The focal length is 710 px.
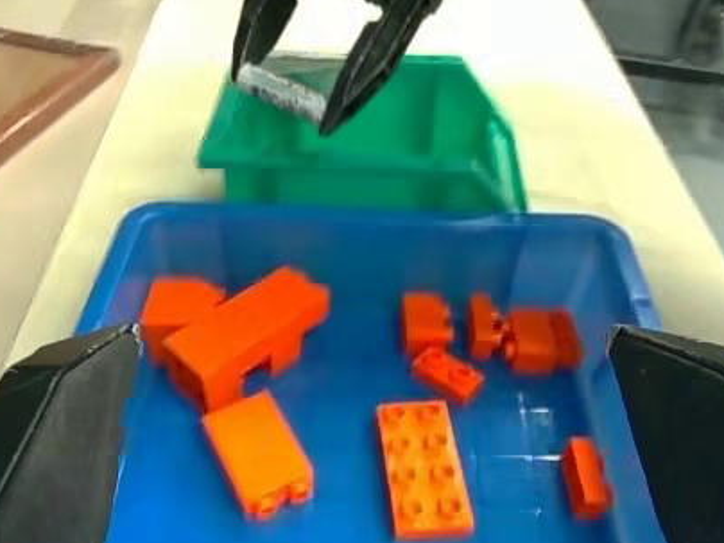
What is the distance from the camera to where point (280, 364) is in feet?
1.013

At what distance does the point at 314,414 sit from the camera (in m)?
0.297

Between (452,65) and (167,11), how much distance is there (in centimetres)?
30.7

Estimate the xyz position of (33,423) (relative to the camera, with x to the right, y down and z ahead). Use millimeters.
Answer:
(-32, 15, 66)

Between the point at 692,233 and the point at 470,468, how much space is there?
0.218 meters

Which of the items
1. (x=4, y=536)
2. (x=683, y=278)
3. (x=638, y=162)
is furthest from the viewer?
(x=638, y=162)

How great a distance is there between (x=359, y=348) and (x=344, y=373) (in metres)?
0.016

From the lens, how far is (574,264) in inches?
12.98

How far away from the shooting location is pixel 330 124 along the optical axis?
0.981 ft

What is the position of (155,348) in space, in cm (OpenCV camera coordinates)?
(-9.0, 3.4, 30.1)

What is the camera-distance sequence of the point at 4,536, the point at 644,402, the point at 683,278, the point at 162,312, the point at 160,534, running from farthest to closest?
the point at 683,278, the point at 162,312, the point at 160,534, the point at 644,402, the point at 4,536

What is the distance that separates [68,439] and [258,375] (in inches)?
9.38

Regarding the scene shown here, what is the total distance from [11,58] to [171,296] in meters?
0.324

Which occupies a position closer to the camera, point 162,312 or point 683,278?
point 162,312

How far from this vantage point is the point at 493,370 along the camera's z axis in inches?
12.63

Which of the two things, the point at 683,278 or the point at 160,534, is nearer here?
the point at 160,534

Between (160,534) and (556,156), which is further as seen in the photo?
(556,156)

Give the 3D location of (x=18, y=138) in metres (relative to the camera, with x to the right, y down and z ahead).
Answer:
(-0.222, -0.086, 0.447)

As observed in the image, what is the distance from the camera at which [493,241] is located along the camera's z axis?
0.324 m

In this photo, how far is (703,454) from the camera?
0.080m

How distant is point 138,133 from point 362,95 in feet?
0.704

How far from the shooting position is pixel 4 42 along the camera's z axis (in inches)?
21.14

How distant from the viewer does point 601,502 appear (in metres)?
0.263
